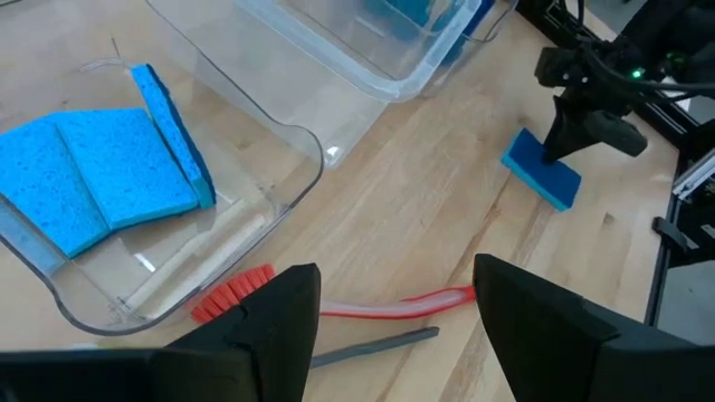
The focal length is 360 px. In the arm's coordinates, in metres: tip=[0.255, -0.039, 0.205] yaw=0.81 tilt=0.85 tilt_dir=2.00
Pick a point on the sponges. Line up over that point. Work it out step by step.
Sponges: at (106, 173)
Going straight down, the gripper lands at: (271, 329)
Gap right in the image ≈ -0.135 m
Gap up in the image ≈ 0.101 m
Image right, in the arm's axes = (cos(yaw), sin(yaw)) = (cos(0.81), sin(0.81)) = (0.689, 0.724)
Image up, in the arm's axes = (-sin(yaw), cos(yaw)) = (-0.724, 0.689)
Move = gap right · image right + gap up · image up = -0.135 · (0.689, 0.724) + 0.101 · (-0.724, 0.689) = (-0.166, -0.028) m
Goal = tip + move = (0.255, -0.039) + (-0.166, -0.028) = (0.089, -0.067) m
Distance to move = √((-0.166)² + (-0.028)²) = 0.168 m
Lined up to begin with (within 0.02 m)? 0.168 ≥ 0.02, so no
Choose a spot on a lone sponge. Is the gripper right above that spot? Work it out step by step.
Lone sponge: at (541, 169)
Going straight down, the gripper lands at: (271, 329)
Gap right in the image ≈ 0.314 m
Gap up in the image ≈ 0.201 m
Image right, in the arm's axes = (cos(yaw), sin(yaw)) = (cos(0.81), sin(0.81)) = (0.689, 0.724)
Image up, in the arm's axes = (-sin(yaw), cos(yaw)) = (-0.724, 0.689)
Move = gap right · image right + gap up · image up = 0.314 · (0.689, 0.724) + 0.201 · (-0.724, 0.689) = (0.071, 0.366) m
Goal = tip + move = (0.255, -0.039) + (0.071, 0.366) = (0.326, 0.327) m
Distance to move = √(0.071² + 0.366²) = 0.373 m
Lined up (within 0.02 m)? 0.373 ≥ 0.02, so no
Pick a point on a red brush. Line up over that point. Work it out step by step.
Red brush: at (358, 304)
Going straight down, the gripper lands at: (271, 329)
Gap right in the image ≈ 0.068 m
Gap up in the image ≈ 0.022 m
Image right, in the arm's axes = (cos(yaw), sin(yaw)) = (cos(0.81), sin(0.81)) = (0.689, 0.724)
Image up, in the arm's axes = (-sin(yaw), cos(yaw)) = (-0.724, 0.689)
Move = gap right · image right + gap up · image up = 0.068 · (0.689, 0.724) + 0.022 · (-0.724, 0.689) = (0.031, 0.064) m
Goal = tip + move = (0.255, -0.039) + (0.031, 0.064) = (0.286, 0.025) m
Distance to move = √(0.031² + 0.064²) = 0.071 m
Lined up to begin with (within 0.02 m)? 0.071 ≥ 0.02, so no
